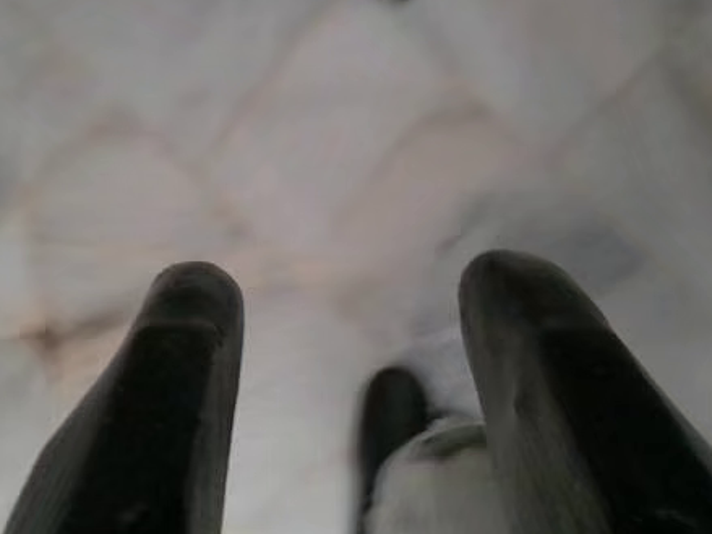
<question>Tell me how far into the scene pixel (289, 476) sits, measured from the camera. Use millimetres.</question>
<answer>632 millimetres</answer>
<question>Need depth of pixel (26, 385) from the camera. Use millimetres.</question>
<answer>628 millimetres</answer>
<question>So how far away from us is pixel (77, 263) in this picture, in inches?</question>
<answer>25.2 inches</answer>
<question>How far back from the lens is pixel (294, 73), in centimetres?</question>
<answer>66.1 centimetres</answer>
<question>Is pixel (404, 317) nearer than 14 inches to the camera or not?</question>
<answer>No</answer>
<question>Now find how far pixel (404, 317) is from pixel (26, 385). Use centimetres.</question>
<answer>37.7 centimetres</answer>
